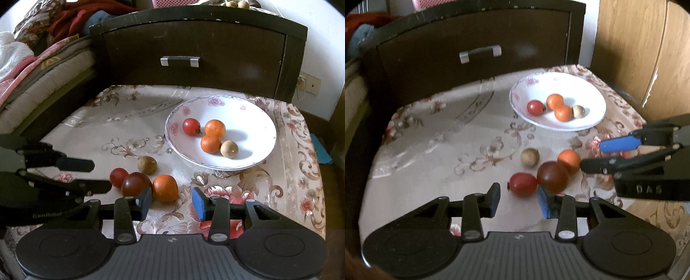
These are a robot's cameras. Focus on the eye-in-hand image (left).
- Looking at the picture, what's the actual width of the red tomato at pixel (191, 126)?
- 3.0 centimeters.
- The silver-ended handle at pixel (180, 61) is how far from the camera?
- 31.8 centimeters.
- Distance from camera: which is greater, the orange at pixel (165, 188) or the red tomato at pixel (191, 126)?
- The red tomato.
